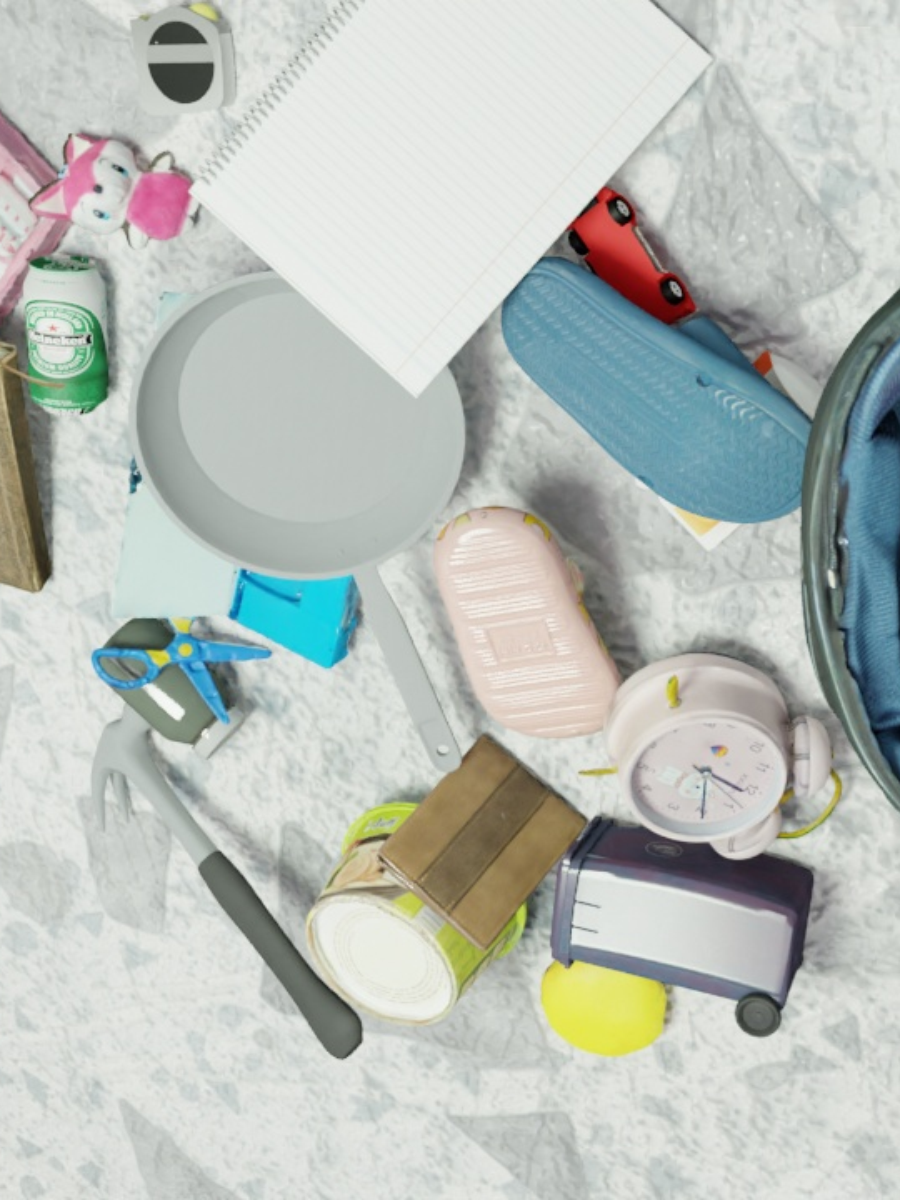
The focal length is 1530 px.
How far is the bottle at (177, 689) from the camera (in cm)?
111.5
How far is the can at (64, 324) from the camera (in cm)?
103.3
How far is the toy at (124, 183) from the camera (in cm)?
97.4
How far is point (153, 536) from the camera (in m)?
0.973
